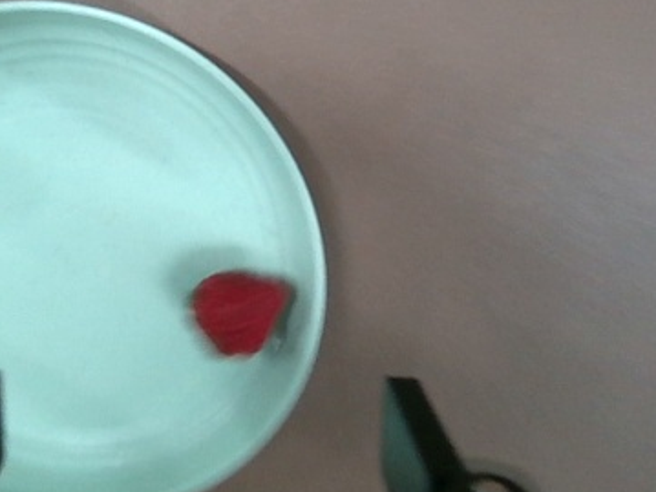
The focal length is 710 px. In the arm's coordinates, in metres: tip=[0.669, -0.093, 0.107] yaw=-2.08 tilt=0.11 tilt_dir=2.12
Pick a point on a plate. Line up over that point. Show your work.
Plate: at (68, 256)
Spot straight below the gripper: (223, 281)
Offset right in the picture ≈ -0.062 m
Offset up in the picture ≈ 0.001 m
Picture right, in the arm's axes = (cos(yaw), sin(yaw)) = (cos(-2.08), sin(-2.08)) = (-0.487, -0.873)
Picture up, in the arm's axes = (-sin(yaw), cos(yaw)) = (0.873, -0.487)
Move = offset right × picture right + offset up × picture up = -0.062 × (-0.487, -0.873) + 0.001 × (0.873, -0.487) = (0.031, 0.054) m
Goal = tip + move = (0.669, -0.093) + (0.031, 0.054) = (0.700, -0.039) m
Distance to move = √(0.031² + 0.054²) = 0.062 m
Lined up before moving (within 0.02 m)? 0.062 ≥ 0.02, so no
